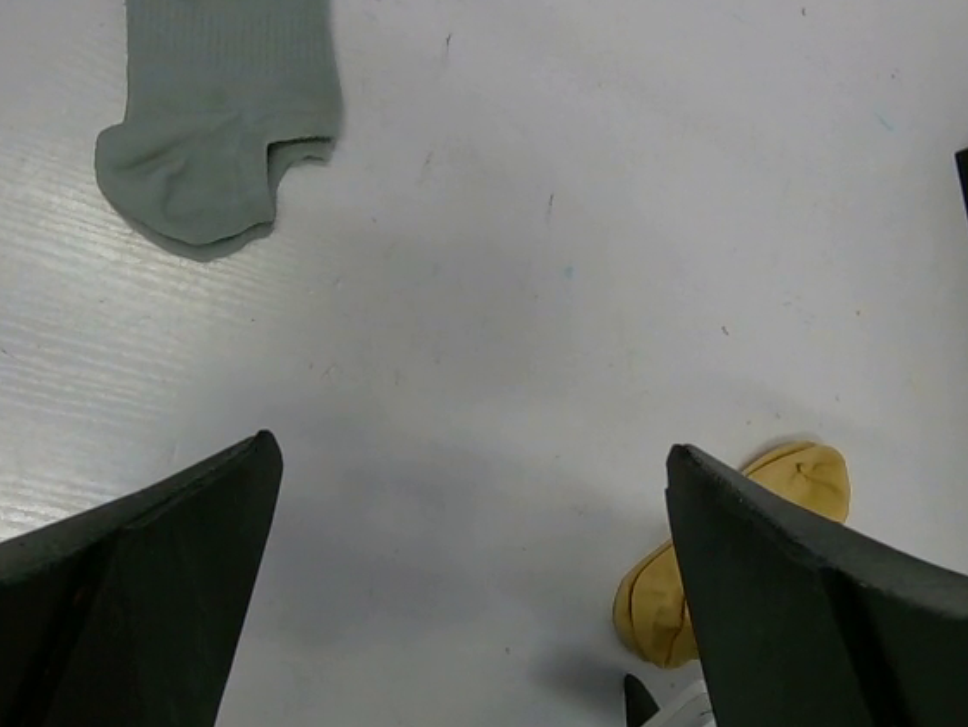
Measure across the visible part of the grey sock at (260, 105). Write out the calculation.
Actual size ≈ 8.0 cm
Edges: (126, 105), (340, 105)
Size in pixels = 340 − 126 = 214 px
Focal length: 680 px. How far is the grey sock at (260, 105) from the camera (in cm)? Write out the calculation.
Depth = focal length × actual size / size in pixels = 680 × 8.0 / 214 = 25.4 cm
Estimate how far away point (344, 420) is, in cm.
29.9
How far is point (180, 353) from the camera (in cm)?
27.0
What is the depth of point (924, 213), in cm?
43.9
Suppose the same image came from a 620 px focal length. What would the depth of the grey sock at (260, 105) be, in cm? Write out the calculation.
Depth = focal length × actual size / size in pixels = 620 × 8.0 / 214 = 23.2 cm
